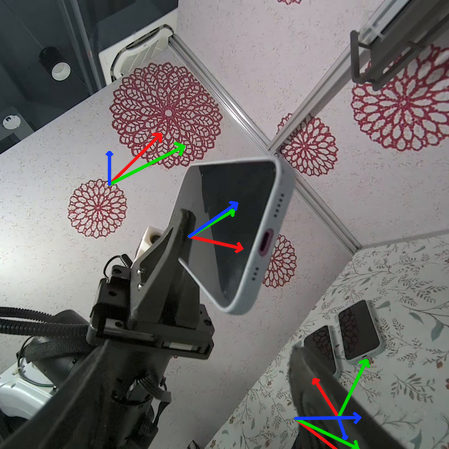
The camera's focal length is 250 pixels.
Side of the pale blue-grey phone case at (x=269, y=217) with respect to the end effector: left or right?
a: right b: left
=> a
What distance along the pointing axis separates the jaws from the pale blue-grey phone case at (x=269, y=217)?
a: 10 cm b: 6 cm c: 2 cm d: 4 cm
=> d
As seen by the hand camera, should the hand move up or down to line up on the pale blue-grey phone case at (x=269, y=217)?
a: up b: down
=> a
